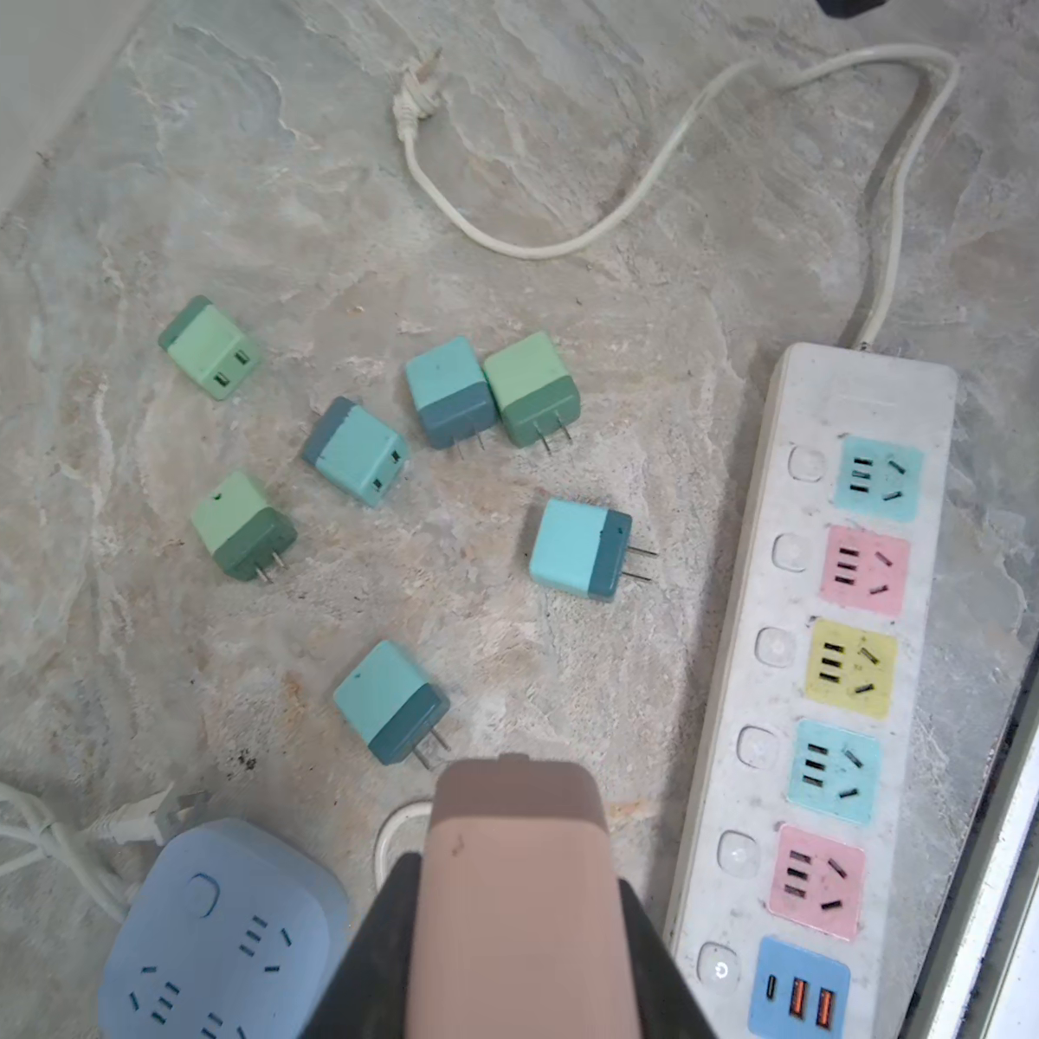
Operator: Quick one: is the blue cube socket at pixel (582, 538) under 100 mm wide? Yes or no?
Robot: Yes.
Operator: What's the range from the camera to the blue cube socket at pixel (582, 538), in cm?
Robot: 29.0 cm.
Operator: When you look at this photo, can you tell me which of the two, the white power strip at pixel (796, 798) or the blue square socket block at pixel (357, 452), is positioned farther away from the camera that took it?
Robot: The blue square socket block.
